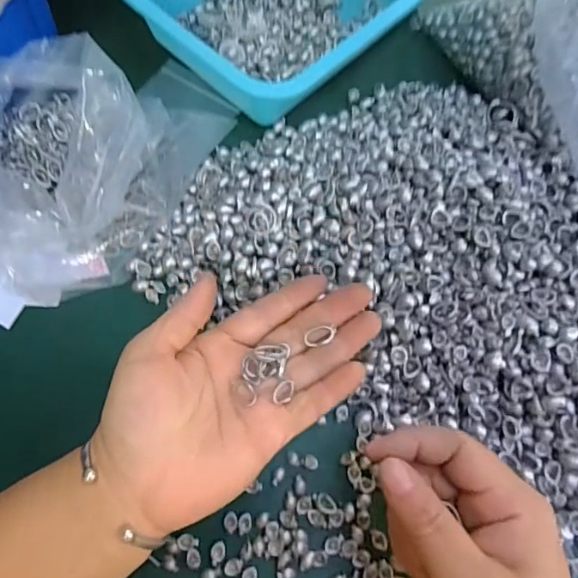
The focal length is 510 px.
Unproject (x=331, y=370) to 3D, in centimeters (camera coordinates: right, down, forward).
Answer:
(2.1, 4.1, 27.0)

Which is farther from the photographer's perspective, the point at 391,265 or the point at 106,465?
the point at 391,265

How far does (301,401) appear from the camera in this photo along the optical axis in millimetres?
262

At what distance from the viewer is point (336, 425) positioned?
0.327 meters

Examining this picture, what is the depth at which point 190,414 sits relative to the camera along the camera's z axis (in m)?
0.248

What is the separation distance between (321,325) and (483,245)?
0.128 m

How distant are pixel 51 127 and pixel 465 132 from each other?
0.295 m

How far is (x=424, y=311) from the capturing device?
1.067ft

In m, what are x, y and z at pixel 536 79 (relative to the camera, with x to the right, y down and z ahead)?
(0.179, -0.155, 0.378)

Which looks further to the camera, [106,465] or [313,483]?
[313,483]

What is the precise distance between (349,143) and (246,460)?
23.3 centimetres

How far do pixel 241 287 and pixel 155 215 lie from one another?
88 mm

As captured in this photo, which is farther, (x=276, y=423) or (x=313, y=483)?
(x=313, y=483)

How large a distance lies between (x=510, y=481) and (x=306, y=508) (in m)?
0.119

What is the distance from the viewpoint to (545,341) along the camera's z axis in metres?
0.317

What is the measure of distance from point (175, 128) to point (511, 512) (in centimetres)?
32.1

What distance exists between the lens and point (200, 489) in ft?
0.784

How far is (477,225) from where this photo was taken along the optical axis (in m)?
0.330

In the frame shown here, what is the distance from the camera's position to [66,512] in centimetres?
22.7

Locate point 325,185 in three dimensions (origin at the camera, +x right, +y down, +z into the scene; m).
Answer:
(0.024, -0.073, 0.350)

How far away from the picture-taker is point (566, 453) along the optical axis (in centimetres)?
31.6
